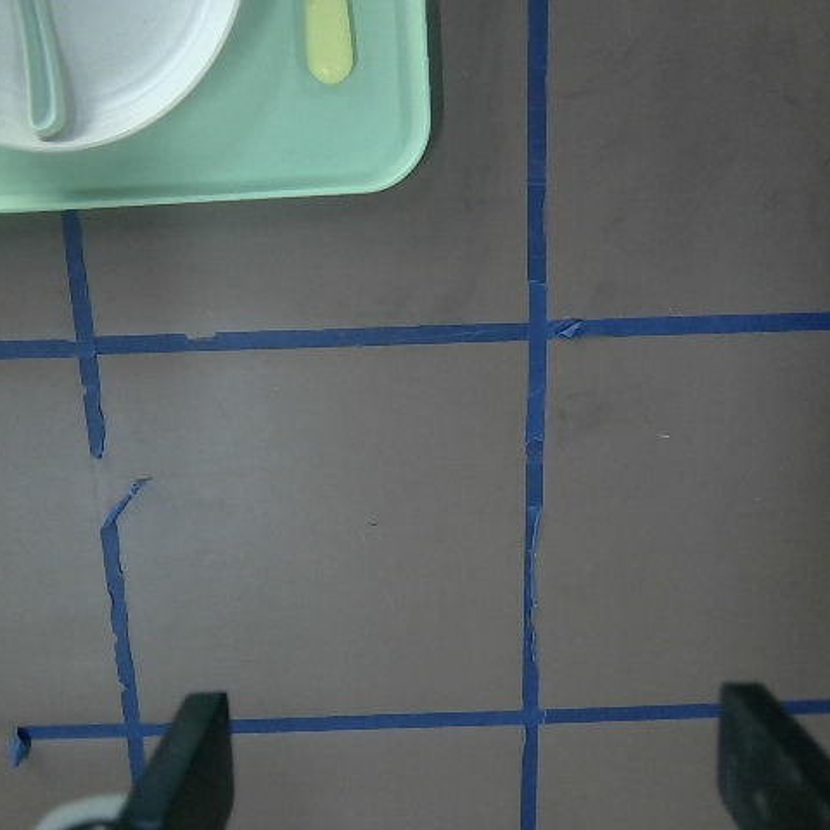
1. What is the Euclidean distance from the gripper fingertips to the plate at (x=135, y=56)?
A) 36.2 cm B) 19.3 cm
A
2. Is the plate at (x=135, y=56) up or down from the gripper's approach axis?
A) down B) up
B
